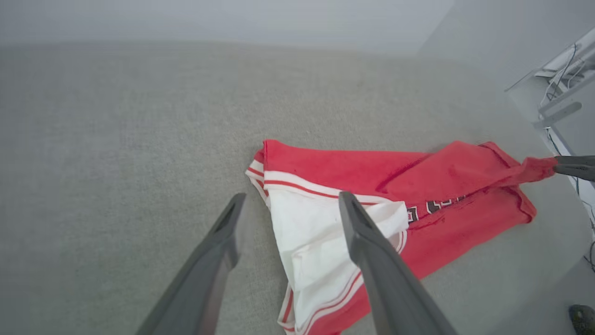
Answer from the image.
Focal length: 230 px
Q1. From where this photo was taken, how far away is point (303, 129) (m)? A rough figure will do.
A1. 0.27 m

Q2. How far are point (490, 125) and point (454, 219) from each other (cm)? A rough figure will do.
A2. 24 cm

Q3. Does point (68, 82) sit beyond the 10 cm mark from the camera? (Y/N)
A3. Y

